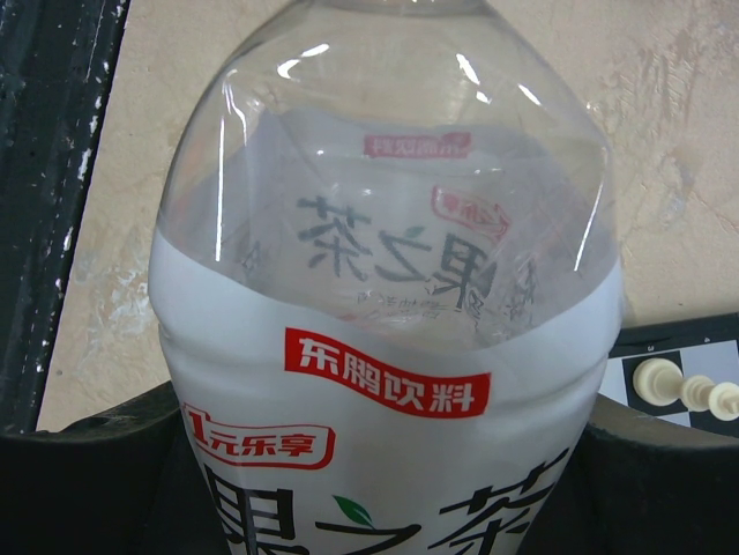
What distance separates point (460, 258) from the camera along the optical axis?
0.895 ft

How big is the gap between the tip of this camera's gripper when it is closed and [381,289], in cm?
11.9

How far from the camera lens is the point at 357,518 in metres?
0.067

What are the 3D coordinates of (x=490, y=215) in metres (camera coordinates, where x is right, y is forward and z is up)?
(0.067, 0.275, 0.042)

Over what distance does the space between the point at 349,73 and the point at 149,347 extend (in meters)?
0.197

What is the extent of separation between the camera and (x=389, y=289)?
0.879 ft

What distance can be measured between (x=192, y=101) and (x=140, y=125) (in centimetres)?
3.3

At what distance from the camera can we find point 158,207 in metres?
0.259

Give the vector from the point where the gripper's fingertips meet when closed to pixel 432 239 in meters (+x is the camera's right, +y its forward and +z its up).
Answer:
(0.033, 0.122, 0.044)

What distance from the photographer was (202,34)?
262 mm

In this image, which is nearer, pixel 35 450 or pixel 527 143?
pixel 35 450

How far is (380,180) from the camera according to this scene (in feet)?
0.887

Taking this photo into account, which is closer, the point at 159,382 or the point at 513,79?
the point at 159,382

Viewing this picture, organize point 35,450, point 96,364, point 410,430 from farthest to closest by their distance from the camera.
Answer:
1. point 96,364
2. point 410,430
3. point 35,450

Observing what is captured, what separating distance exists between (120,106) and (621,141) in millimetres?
300

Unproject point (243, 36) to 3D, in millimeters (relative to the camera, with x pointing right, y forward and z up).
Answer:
(-80, 264, 146)

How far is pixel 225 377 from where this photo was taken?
0.061 m

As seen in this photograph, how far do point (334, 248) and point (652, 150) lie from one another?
20.7 centimetres

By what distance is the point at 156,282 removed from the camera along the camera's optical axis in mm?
64

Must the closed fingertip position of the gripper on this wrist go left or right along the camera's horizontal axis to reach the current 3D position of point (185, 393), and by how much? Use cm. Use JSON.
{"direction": "left", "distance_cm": 2.7}

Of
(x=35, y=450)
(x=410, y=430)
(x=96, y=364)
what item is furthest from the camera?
(x=96, y=364)

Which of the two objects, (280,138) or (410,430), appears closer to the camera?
(410,430)

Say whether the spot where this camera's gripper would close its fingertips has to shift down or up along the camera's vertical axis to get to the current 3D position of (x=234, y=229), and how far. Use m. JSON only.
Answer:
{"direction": "up", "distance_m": 0.049}

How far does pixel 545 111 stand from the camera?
0.281 meters

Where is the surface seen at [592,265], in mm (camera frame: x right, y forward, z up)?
(132, 279, 12)

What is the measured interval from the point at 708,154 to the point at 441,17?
18.8 cm

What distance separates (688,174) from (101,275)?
359mm
